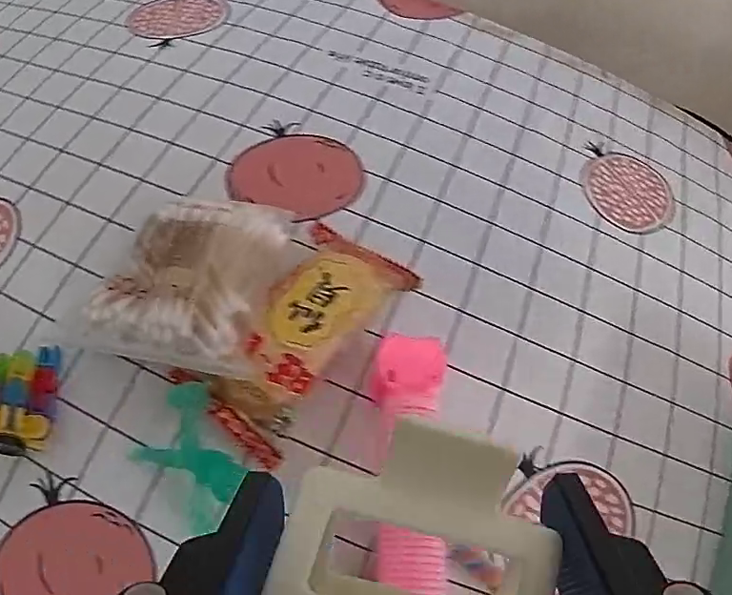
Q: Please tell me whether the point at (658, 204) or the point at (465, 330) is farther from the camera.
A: I think the point at (658, 204).
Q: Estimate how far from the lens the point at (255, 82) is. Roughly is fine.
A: Estimated at 327 millimetres.
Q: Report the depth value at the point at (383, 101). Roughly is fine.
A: Approximately 332 millimetres.
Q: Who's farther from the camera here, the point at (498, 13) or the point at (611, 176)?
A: It's the point at (498, 13).
